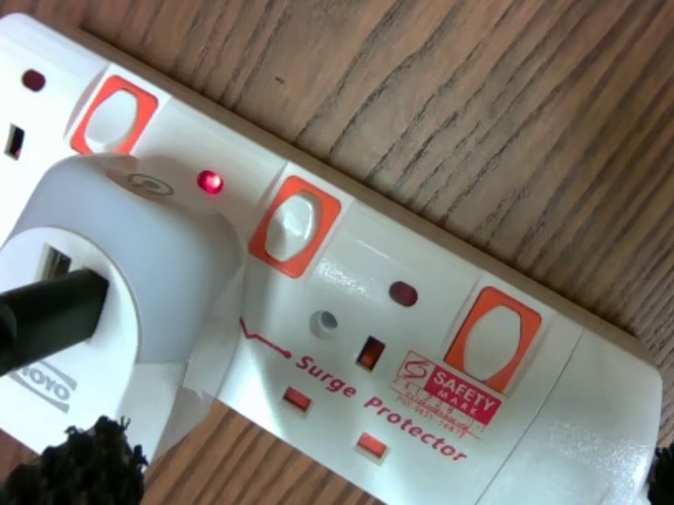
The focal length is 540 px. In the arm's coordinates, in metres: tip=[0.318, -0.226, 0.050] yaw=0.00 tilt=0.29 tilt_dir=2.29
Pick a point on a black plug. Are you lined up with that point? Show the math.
Black plug: pixel (35, 317)
Where the gripper would land: (436, 378)
Gap right in the image ~ -0.060 m
Gap up in the image ~ 0.026 m
Image right, in the arm's axes = (cos(yaw), sin(yaw)) = (cos(0.00), sin(0.00)) = (1.000, 0.000)
Image up, in the arm's axes = (-sin(yaw), cos(yaw)) = (0.000, 1.000)
Move = gap right * image right + gap up * image up = -0.060 * (1.000, 0.000) + 0.026 * (0.000, 1.000) = (-0.060, 0.026) m
Goal = tip + move = (0.318, -0.226) + (-0.060, 0.026) = (0.258, -0.200) m
Distance to move = sqrt((-0.060)**2 + 0.026**2) = 0.065 m
Lined up (within 0.02 m)? 0.065 >= 0.02, so no
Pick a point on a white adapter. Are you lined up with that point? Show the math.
White adapter: pixel (118, 295)
Where the gripper would land: (436, 378)
Gap right in the image ~ -0.056 m
Gap up in the image ~ 0.026 m
Image right, in the arm's axes = (cos(yaw), sin(yaw)) = (cos(0.00), sin(0.00)) = (1.000, 0.000)
Image up, in the arm's axes = (-sin(yaw), cos(yaw)) = (0.000, 1.000)
Move = gap right * image right + gap up * image up = -0.056 * (1.000, 0.000) + 0.026 * (0.000, 1.000) = (-0.056, 0.026) m
Goal = tip + move = (0.318, -0.226) + (-0.056, 0.026) = (0.262, -0.200) m
Distance to move = sqrt((-0.056)**2 + 0.026**2) = 0.062 m
Lined up (within 0.02 m)? 0.062 >= 0.02, so no
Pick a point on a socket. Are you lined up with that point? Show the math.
Socket: pixel (383, 343)
Where the gripper would land: (436, 378)
Gap right in the image ~ -0.013 m
Gap up in the image ~ 0.008 m
Image right, in the arm's axes = (cos(yaw), sin(yaw)) = (cos(0.00), sin(0.00)) = (1.000, 0.000)
Image up, in the arm's axes = (-sin(yaw), cos(yaw)) = (0.000, 1.000)
Move = gap right * image right + gap up * image up = -0.013 * (1.000, 0.000) + 0.008 * (0.000, 1.000) = (-0.013, 0.008) m
Goal = tip + move = (0.318, -0.226) + (-0.013, 0.008) = (0.305, -0.218) m
Distance to move = sqrt((-0.013)**2 + 0.008**2) = 0.015 m
Lined up (within 0.02 m)? 0.015 < 0.02, so yes
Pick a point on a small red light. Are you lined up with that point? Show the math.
Small red light: pixel (211, 181)
Where the gripper would land: (436, 378)
Gap right in the image ~ -0.056 m
Gap up in the image ~ 0.045 m
Image right, in the arm's axes = (cos(yaw), sin(yaw)) = (cos(0.00), sin(0.00)) = (1.000, 0.000)
Image up, in the arm's axes = (-sin(yaw), cos(yaw)) = (0.000, 1.000)
Move = gap right * image right + gap up * image up = -0.056 * (1.000, 0.000) + 0.045 * (0.000, 1.000) = (-0.056, 0.045) m
Goal = tip + move = (0.318, -0.226) + (-0.056, 0.045) = (0.262, -0.181) m
Distance to move = sqrt((-0.056)**2 + 0.045**2) = 0.072 m
Lined up (within 0.02 m)? 0.072 >= 0.02, so no
